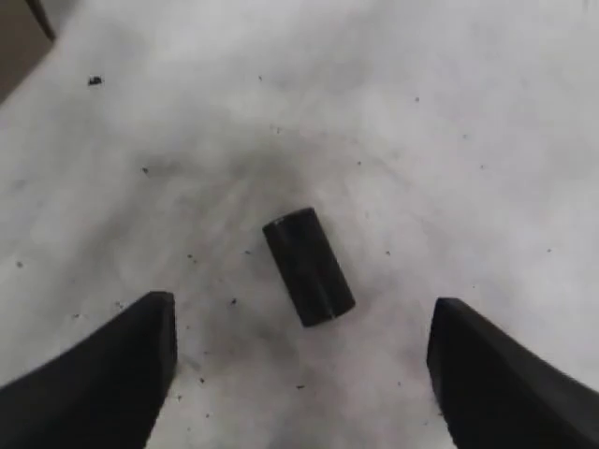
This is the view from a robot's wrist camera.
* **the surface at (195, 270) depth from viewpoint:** 0.143 meters
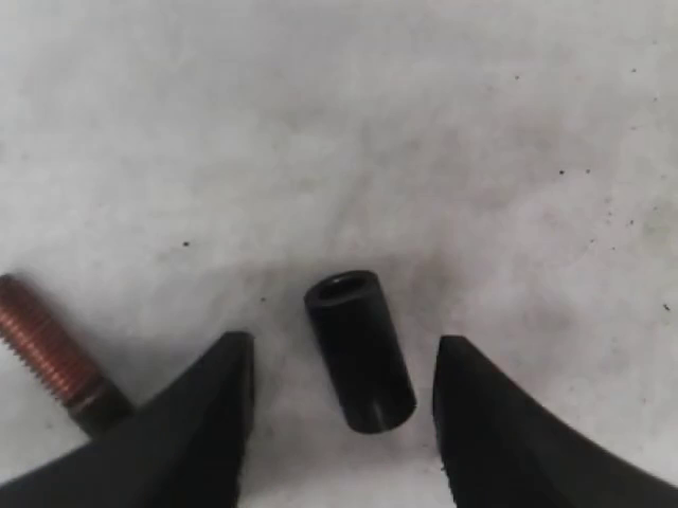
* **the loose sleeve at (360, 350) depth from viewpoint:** 0.111 meters
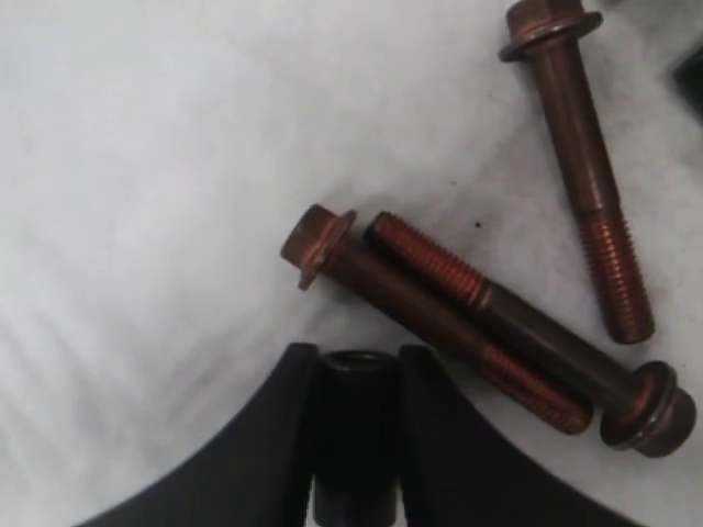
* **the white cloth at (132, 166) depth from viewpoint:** 0.125 meters
